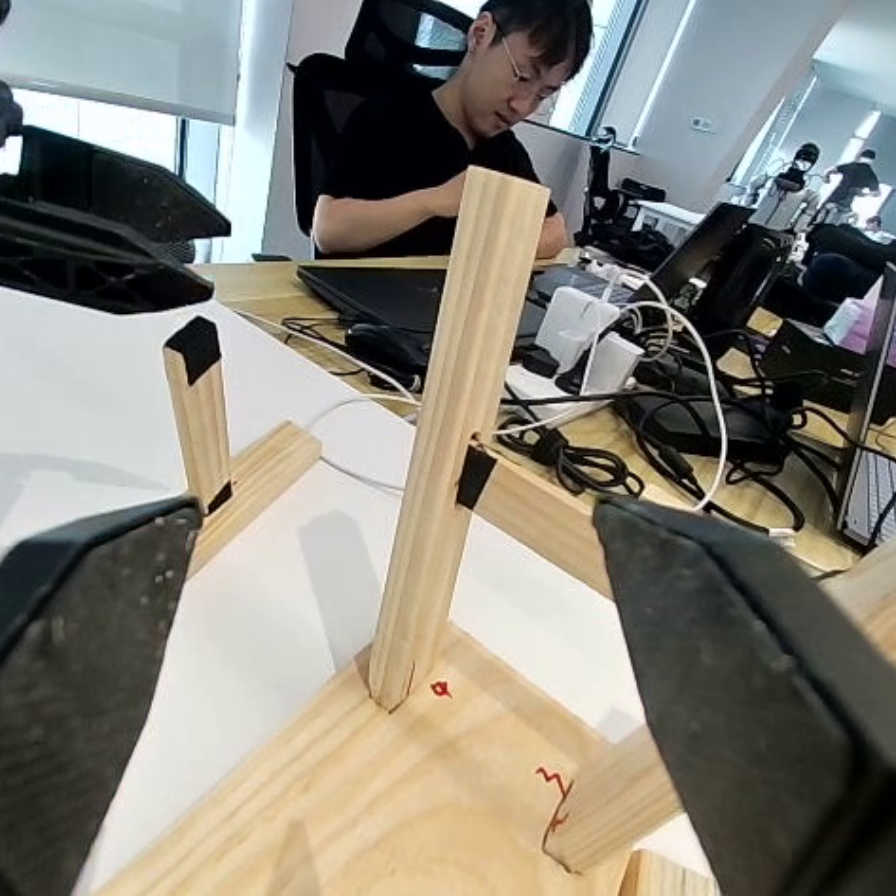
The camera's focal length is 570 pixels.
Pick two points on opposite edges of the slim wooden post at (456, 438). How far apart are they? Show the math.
Actual span ≈ 20.8 cm
Edges: (405, 697), (509, 177)
Span in the image = √((509 - 405)² + (697 - 177)²) = 530 px
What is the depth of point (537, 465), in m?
0.532
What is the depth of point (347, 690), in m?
0.253
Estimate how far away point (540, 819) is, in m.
0.229
